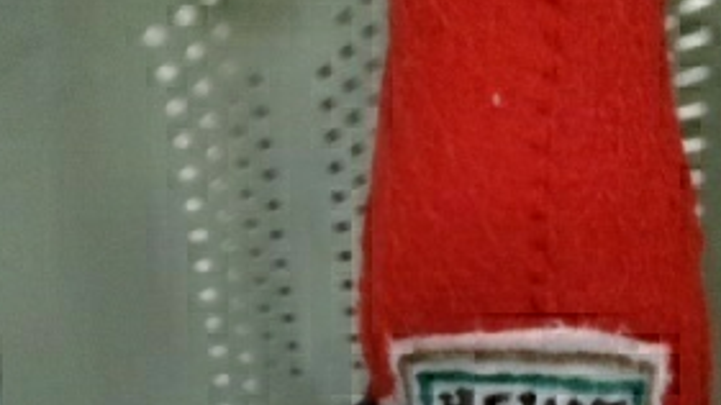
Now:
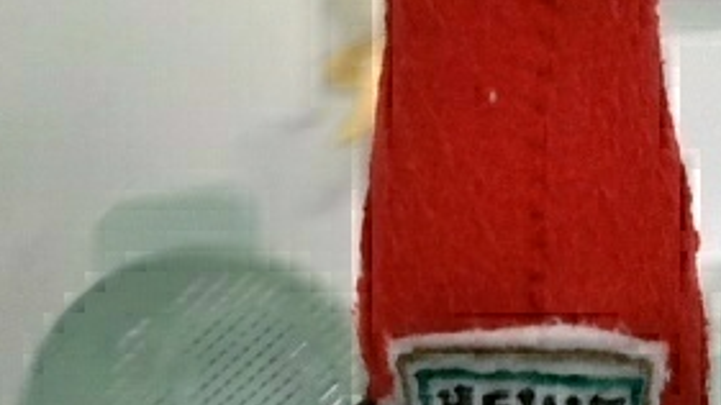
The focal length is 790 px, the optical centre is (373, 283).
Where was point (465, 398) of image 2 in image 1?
moved
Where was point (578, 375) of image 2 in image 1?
moved
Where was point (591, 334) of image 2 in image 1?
moved
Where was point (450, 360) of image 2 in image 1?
moved
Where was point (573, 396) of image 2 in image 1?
moved
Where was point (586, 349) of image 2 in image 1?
moved
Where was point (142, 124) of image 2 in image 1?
out of view
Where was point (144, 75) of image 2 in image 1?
out of view
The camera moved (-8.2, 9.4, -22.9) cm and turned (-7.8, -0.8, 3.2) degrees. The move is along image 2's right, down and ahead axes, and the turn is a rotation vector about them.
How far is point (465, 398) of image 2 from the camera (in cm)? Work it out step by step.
In image 1: it moved, so can't triangulate
Estimated depth ≈ 13.8 cm
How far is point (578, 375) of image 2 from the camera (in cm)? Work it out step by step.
In image 1: it moved, so can't triangulate
Estimated depth ≈ 13.7 cm
